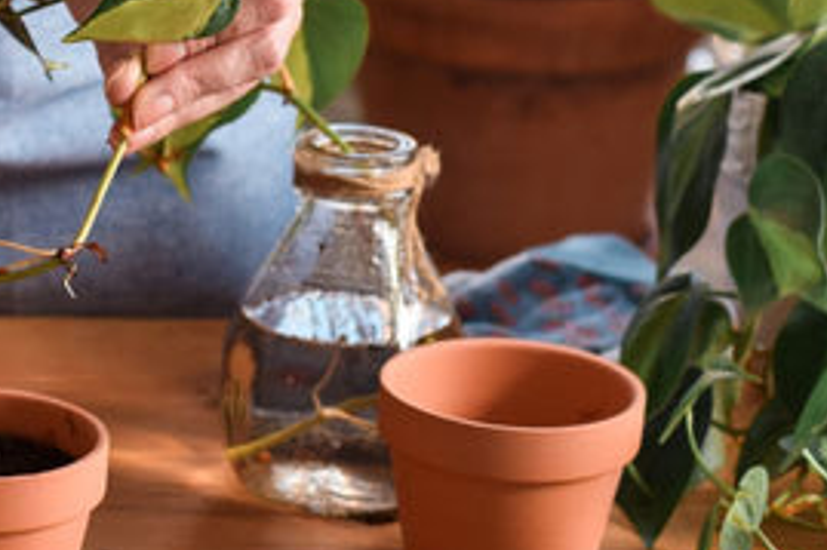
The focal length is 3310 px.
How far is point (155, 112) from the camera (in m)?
1.296
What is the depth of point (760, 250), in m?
1.328
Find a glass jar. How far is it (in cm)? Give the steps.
Pixel: (333, 327)
Endpoints: (293, 505), (376, 127)
Apparent span = √((376 - 293)² + (505 - 127)²) = 387 px
Actual span ≈ 16.7 cm
Distance = focal length · actual span / apparent span = 3310 · 16.7 / 387 = 142.8 cm
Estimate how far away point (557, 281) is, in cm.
165.6
